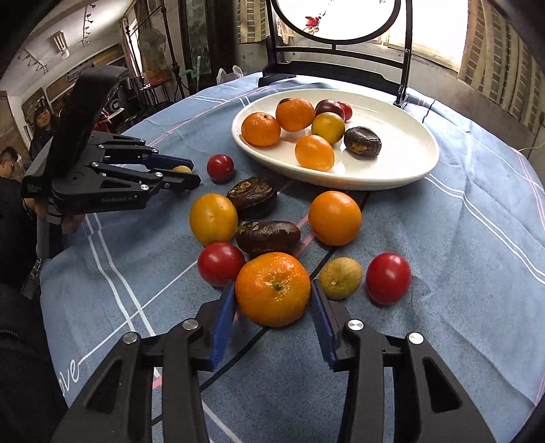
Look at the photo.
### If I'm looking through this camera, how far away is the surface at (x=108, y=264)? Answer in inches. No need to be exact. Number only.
6

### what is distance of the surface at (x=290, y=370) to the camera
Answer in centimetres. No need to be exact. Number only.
10

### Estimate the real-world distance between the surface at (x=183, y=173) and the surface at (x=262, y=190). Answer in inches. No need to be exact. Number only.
3

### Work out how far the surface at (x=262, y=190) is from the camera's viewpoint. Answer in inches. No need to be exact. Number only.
6

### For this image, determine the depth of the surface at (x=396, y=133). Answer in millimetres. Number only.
233

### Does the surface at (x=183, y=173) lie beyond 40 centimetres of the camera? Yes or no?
no

